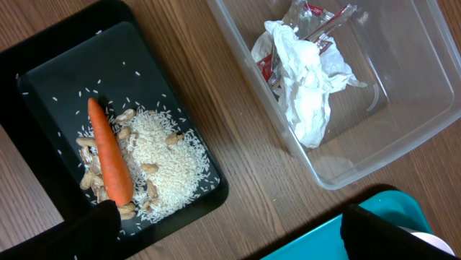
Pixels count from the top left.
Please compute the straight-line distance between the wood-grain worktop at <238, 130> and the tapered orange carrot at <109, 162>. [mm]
165 millimeters
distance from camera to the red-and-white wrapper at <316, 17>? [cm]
29.2 centimeters
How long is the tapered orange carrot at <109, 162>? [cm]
13.5 centimeters
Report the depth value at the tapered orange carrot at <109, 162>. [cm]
28.0 centimeters
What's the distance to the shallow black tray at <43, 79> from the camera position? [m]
0.291 meters
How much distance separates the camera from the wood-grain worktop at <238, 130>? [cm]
31.5 centimeters
